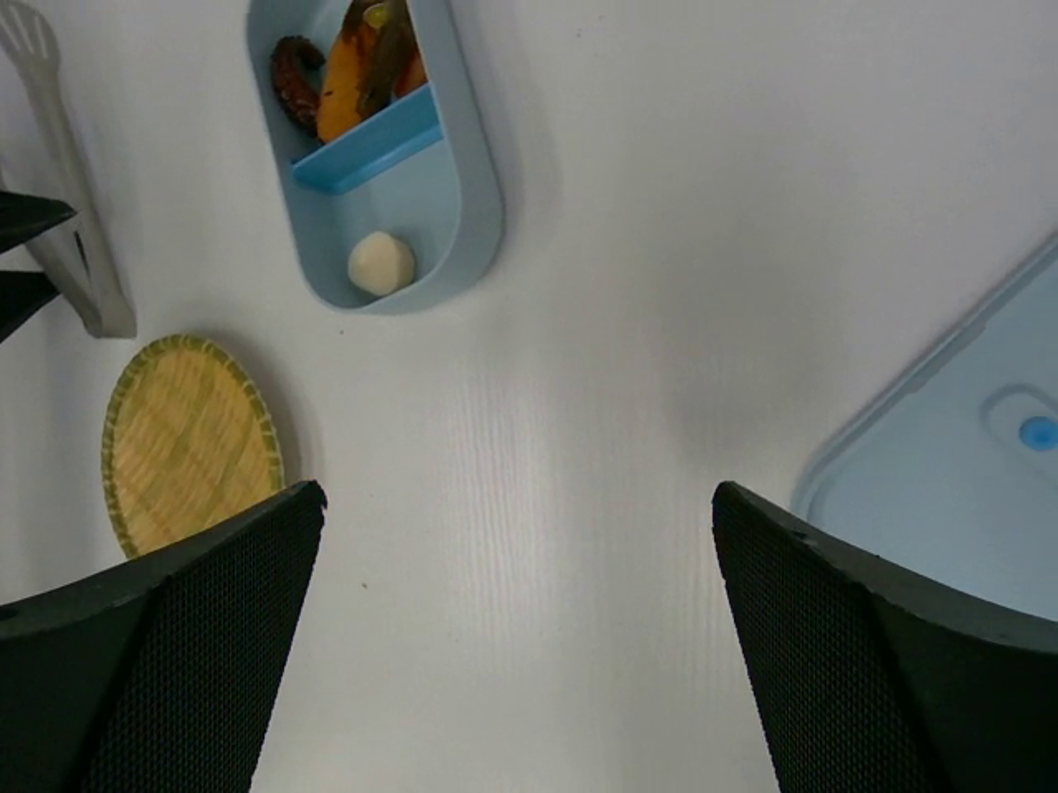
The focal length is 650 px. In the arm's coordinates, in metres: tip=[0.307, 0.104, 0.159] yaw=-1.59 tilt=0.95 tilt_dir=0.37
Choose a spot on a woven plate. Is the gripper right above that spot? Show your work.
Woven plate: at (192, 458)
Going straight down, the gripper lands at: (679, 443)
Error right in the picture ≈ -0.321 m
Error up in the picture ≈ -0.023 m
Picture right, in the arm's axes = (cos(yaw), sin(yaw)) = (cos(-1.59), sin(-1.59)) = (-0.019, -1.000)
Picture up, in the arm's axes = (-sin(yaw), cos(yaw)) = (1.000, -0.019)
Move = error right · picture right + error up · picture up = -0.321 · (-0.019, -1.000) + (-0.023) · (1.000, -0.019) = (-0.017, 0.321) m
New position = tip + move = (0.307, 0.104) + (-0.017, 0.321) = (0.290, 0.425) m
Distance to move = √((-0.017)² + 0.321²) = 0.321 m
Lined up (within 0.02 m)? 0.321 ≥ 0.02, so no
